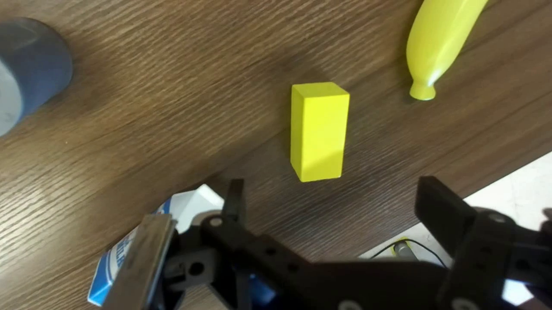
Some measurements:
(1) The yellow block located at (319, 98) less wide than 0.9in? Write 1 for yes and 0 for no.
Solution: 0
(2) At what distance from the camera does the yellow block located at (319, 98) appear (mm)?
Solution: The camera is 182mm from the yellow block located at (319, 98).
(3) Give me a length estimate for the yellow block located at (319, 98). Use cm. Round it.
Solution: Roughly 6cm.
